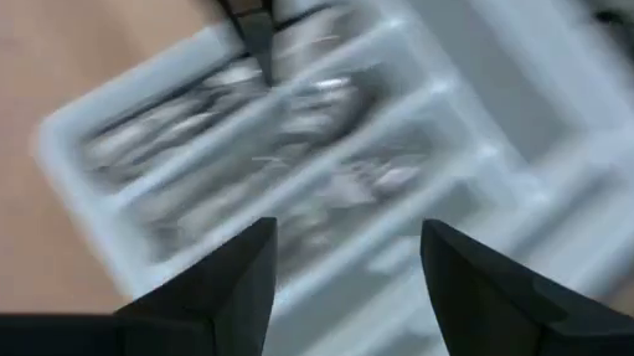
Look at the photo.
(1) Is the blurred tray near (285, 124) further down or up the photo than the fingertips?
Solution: Up
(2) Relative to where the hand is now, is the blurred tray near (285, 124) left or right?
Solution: Left
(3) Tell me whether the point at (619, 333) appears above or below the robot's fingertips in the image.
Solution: Below
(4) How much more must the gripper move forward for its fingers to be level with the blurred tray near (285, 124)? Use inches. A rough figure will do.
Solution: 7 inches
